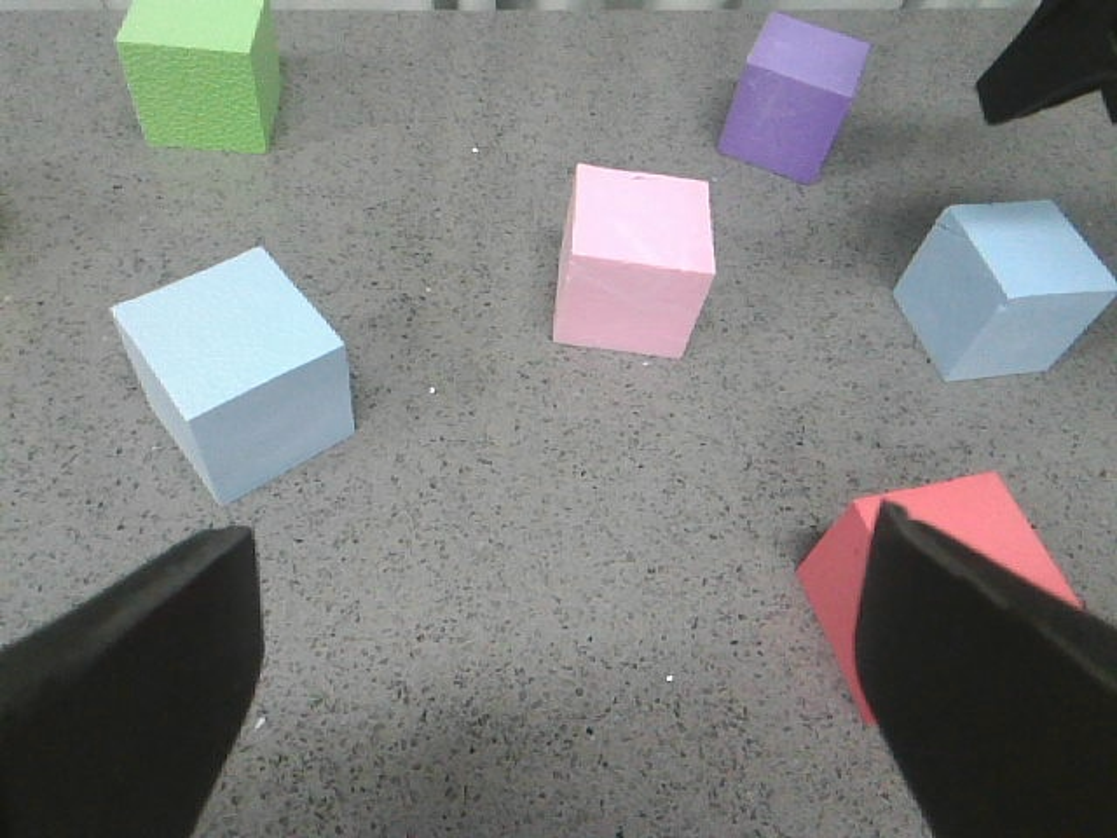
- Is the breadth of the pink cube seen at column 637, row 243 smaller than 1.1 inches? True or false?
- False
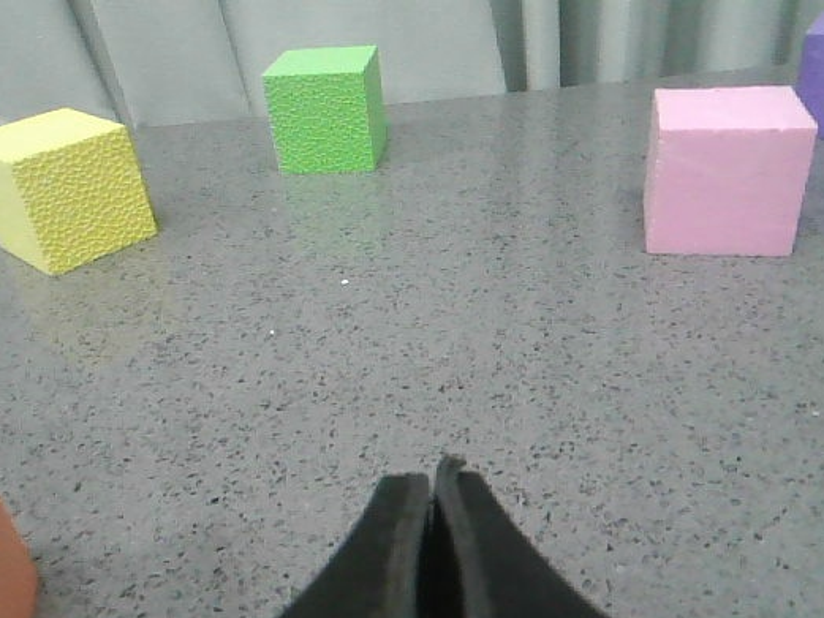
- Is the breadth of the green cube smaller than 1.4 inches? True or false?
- False
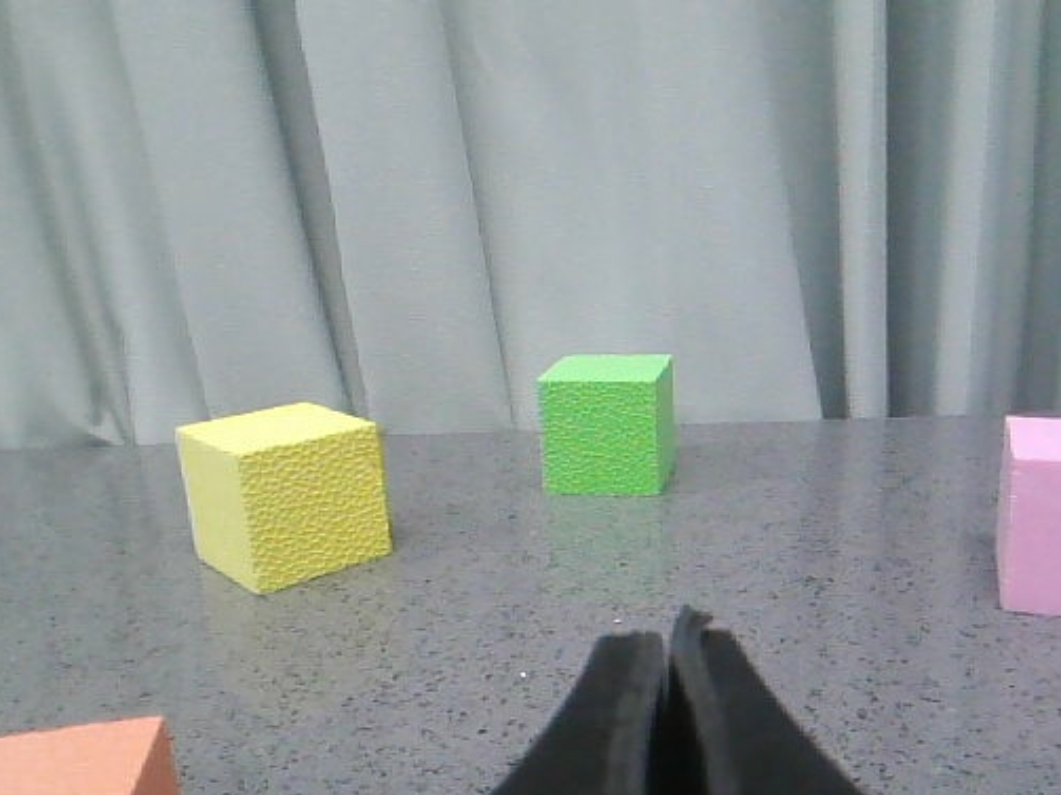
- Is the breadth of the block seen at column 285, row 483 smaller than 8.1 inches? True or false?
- True
